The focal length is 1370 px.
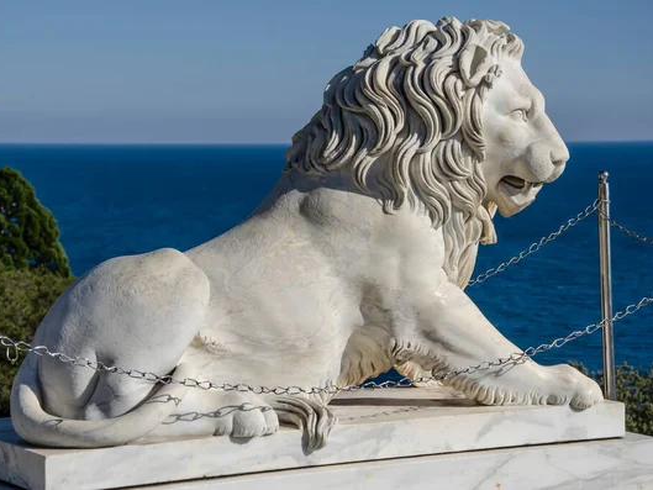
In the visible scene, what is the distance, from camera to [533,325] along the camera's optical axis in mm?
21885

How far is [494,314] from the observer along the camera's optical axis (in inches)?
874

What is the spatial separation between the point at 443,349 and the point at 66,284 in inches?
232

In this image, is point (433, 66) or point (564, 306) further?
point (564, 306)

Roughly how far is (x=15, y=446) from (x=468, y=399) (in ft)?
6.25

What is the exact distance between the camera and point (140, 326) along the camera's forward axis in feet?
16.8

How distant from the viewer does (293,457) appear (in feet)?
17.0

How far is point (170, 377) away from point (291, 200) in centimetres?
89

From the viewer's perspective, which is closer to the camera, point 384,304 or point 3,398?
point 384,304

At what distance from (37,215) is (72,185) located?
57566 mm

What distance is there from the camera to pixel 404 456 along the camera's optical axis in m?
5.41

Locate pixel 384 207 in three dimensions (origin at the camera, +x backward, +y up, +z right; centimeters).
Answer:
(-547, 15, 23)

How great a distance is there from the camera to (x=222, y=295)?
534 cm

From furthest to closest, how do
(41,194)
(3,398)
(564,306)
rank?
(41,194)
(564,306)
(3,398)

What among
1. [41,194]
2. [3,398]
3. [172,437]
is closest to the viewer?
[172,437]

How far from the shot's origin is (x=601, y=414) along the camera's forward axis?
226 inches

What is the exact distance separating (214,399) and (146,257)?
0.63 m

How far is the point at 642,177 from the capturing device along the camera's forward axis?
2492 inches

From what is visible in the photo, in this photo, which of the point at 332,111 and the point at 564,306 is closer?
the point at 332,111

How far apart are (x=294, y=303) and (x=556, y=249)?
28.8 meters

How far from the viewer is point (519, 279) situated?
92.0ft

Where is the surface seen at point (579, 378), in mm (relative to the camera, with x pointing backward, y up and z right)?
(-5700, -555, 1053)

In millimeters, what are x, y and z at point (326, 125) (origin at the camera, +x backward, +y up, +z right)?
(-5508, 482, 0)
